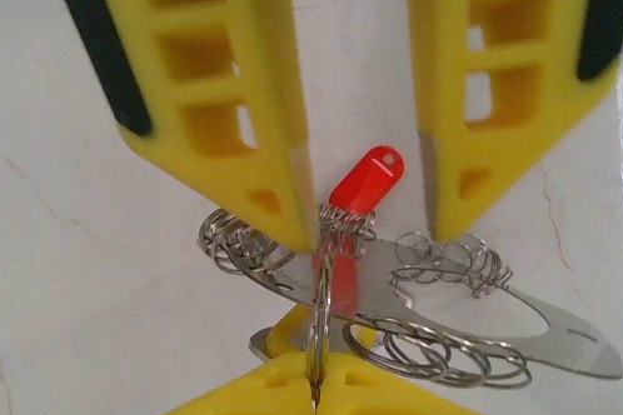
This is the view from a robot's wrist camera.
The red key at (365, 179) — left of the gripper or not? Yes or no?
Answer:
No.
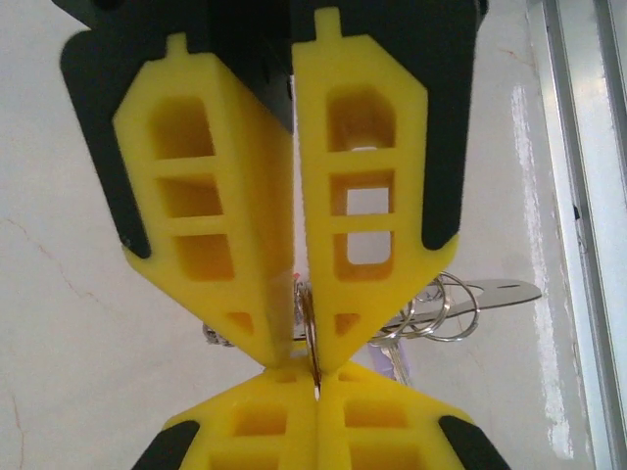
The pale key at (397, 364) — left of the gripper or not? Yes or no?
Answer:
No.
